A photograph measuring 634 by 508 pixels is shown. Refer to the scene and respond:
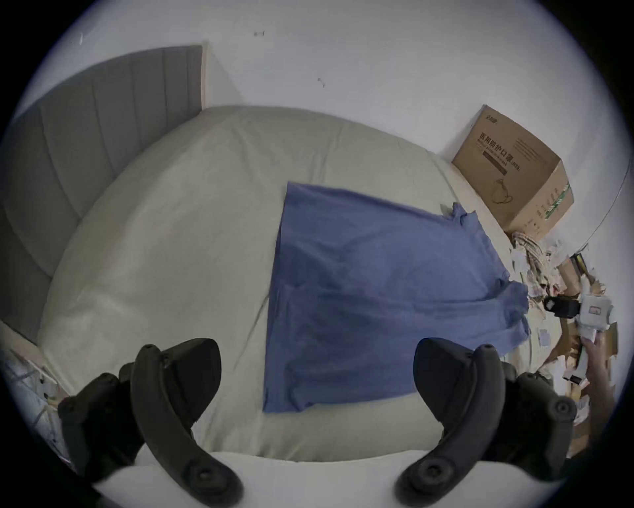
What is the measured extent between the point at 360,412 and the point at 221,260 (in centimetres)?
26.6

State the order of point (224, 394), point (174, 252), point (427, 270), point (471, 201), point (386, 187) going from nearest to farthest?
point (224, 394), point (174, 252), point (427, 270), point (386, 187), point (471, 201)

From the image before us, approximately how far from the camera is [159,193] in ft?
0.921

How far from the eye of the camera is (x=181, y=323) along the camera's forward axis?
0.595 feet

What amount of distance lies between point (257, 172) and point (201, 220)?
16.4 cm

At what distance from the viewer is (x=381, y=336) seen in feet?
0.732

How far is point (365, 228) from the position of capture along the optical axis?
332 mm

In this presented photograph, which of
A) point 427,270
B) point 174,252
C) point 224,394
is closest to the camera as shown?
point 224,394

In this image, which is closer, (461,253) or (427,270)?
(427,270)

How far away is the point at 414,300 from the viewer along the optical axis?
26.5 cm

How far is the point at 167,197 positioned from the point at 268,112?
64.0 centimetres

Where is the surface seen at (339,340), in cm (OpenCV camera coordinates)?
(2.7, 10.3, 21.2)

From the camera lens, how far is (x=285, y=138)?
491mm

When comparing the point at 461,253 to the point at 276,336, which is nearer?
the point at 276,336

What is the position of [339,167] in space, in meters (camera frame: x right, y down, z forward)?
(0.057, -0.224, 0.446)

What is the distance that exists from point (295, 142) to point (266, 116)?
306 mm

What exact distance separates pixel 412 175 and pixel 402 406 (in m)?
0.632

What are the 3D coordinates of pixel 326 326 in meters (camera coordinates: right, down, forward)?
(0.011, 0.088, 0.218)

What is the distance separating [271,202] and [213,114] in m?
0.687

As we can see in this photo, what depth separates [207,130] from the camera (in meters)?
0.469

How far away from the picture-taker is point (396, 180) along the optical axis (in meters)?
0.482

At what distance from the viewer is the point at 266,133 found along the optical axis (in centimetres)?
49.7
